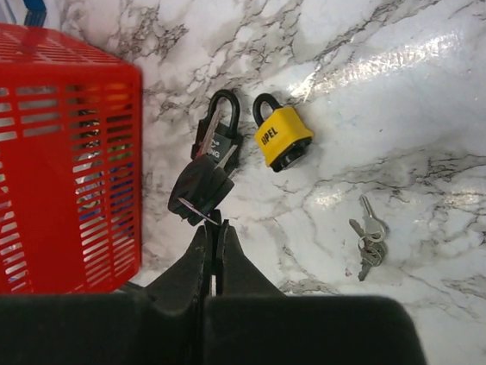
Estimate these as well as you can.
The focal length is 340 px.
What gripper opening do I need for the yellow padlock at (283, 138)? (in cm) roughly 4.4 cm
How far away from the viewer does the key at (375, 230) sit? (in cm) About 28.3 cm from the camera.
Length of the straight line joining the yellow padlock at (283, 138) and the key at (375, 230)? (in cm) Estimated: 10.9 cm.
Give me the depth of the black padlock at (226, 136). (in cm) Maybe 34.6 cm.
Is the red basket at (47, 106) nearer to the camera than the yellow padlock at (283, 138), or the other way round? the yellow padlock
